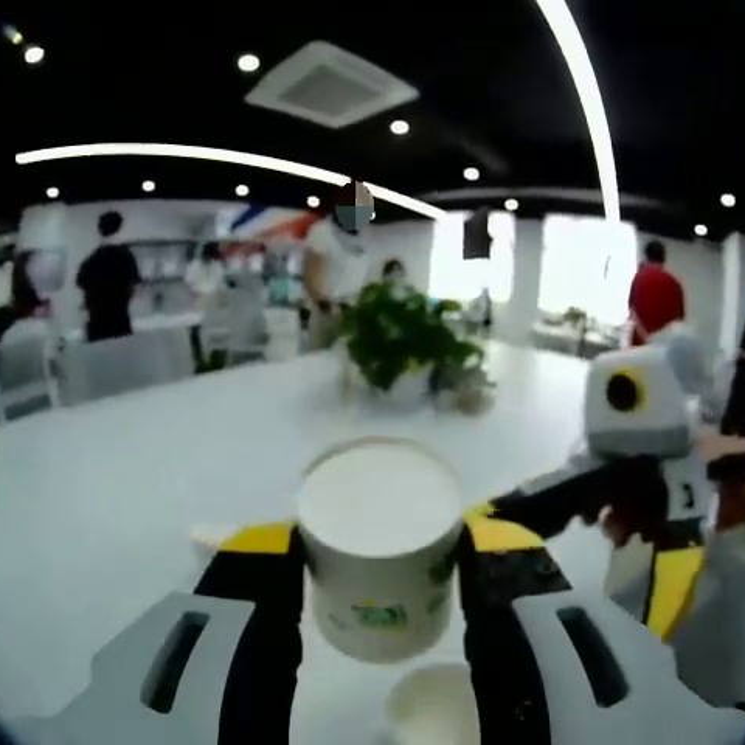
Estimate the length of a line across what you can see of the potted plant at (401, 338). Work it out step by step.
Real span ≈ 30.2 cm
Edges: (353, 362), (460, 309)
Span in the image = √((460 − 353)² + (362 − 309)²) = 119 px
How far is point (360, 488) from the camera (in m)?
0.096
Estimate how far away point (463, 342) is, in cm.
79.5
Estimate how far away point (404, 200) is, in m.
4.911
